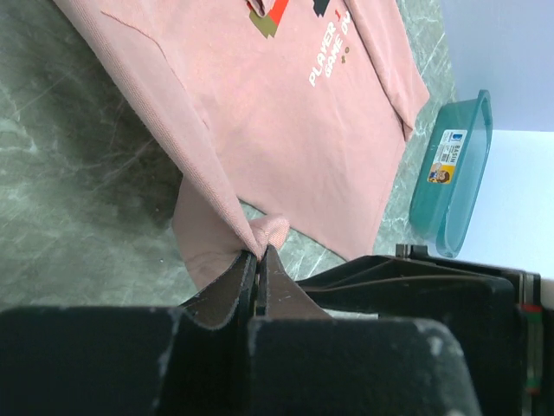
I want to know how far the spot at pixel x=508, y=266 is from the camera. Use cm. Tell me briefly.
Roughly 78.4 centimeters.
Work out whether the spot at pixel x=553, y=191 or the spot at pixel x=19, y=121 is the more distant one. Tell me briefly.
The farther one is the spot at pixel x=553, y=191.
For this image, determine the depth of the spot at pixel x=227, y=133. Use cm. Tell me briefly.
Maybe 30.7 centimeters.
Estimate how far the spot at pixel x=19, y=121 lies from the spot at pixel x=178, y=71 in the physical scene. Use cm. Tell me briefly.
Just about 11.3 centimeters.
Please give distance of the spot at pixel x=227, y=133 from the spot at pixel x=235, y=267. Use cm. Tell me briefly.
Roughly 21.7 centimeters in a straight line.
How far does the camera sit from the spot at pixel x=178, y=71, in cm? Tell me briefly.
Maybe 25.8 centimeters.
